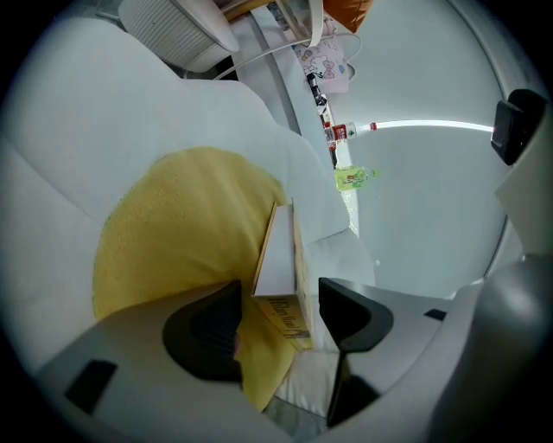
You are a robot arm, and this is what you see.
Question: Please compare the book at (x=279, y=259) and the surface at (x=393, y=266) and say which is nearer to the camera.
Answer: book at (x=279, y=259)

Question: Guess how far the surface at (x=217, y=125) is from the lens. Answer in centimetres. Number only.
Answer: 13.1

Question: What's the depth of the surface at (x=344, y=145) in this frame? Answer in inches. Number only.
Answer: 23.4

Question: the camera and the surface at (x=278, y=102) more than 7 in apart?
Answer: Yes.

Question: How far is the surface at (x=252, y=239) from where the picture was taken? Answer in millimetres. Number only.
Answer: 110

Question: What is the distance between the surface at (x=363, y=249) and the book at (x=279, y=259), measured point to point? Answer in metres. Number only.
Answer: 0.487

